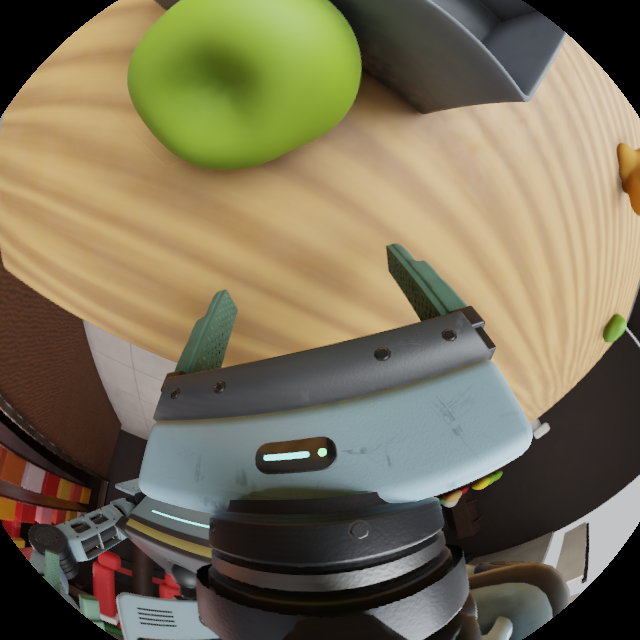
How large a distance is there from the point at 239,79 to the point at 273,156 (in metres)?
0.05

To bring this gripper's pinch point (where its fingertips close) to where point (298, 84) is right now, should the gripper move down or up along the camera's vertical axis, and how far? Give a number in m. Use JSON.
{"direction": "up", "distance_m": 0.059}

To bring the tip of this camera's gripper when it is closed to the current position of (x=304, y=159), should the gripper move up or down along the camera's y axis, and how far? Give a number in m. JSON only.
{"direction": "up", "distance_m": 0.084}

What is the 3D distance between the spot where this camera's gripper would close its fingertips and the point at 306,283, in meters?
0.05

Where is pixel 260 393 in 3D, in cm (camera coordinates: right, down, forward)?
(-1.7, 2.1, 6.0)

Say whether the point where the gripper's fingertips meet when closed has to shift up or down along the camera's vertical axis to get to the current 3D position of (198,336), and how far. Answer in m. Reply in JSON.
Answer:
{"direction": "down", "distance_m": 0.037}

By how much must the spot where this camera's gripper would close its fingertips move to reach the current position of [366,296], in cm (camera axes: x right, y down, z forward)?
(5.3, 0.6, 6.3)

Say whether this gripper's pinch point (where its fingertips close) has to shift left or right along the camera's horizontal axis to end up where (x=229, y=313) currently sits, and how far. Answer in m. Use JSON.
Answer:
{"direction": "left", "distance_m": 0.052}

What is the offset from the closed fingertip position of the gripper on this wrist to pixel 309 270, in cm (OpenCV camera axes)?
(0.0, -1.4, 4.1)

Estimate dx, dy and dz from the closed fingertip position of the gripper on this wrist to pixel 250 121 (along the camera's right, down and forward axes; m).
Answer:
(-0.021, -0.057, -0.082)

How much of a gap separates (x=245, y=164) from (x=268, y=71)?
0.182 feet

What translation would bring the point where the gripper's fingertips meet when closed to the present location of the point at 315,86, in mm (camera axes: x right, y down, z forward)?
(7, -62, -95)

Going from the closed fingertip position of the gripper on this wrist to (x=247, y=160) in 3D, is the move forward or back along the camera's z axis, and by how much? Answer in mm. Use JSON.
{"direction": "back", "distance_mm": 59}

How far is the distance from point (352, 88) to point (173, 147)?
0.302 feet

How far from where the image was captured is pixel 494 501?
9.612 feet

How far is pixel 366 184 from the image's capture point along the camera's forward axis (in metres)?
0.15

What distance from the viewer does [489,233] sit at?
173 mm

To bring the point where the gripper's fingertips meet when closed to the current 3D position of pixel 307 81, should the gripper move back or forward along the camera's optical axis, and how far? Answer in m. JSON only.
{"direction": "back", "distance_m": 0.098}

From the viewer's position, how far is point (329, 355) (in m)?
0.07

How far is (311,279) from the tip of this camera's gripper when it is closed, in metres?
0.05
